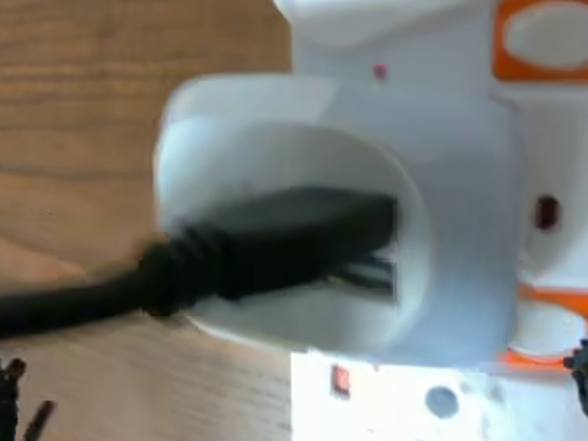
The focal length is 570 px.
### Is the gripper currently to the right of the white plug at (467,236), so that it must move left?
no

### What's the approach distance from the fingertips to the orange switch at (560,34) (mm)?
About 29 mm along the axis.

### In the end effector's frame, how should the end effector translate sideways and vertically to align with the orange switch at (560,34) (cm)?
Shift 5.0 cm right and 5.3 cm up.

